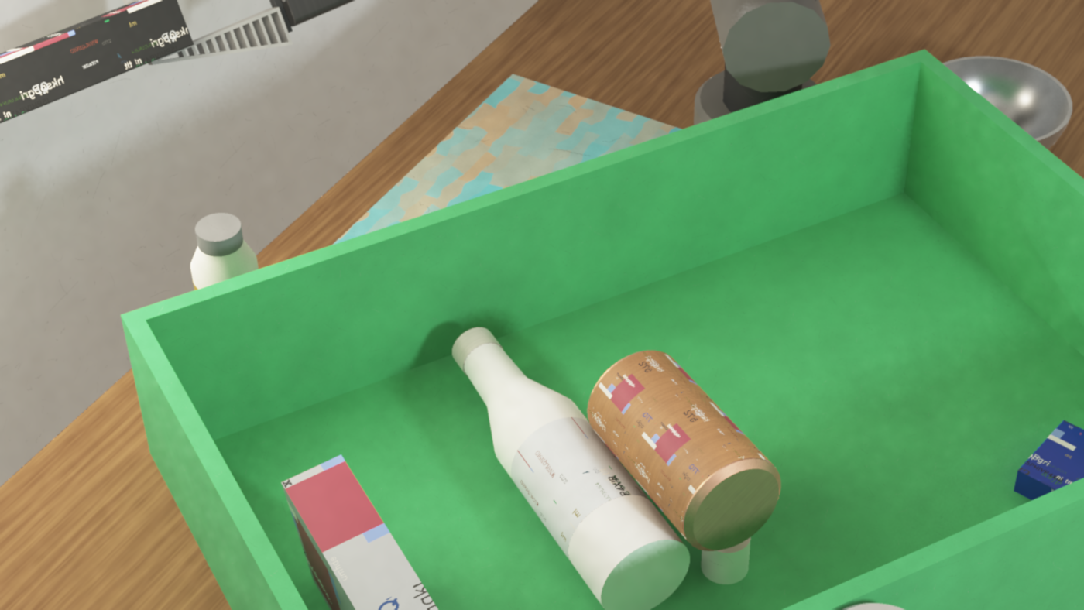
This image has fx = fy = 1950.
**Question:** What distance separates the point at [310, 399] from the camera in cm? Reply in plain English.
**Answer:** 129cm.

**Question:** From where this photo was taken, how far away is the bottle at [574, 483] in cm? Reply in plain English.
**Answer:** I'd say 116cm.

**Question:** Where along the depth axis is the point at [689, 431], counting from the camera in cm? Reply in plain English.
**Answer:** It's 113cm away.

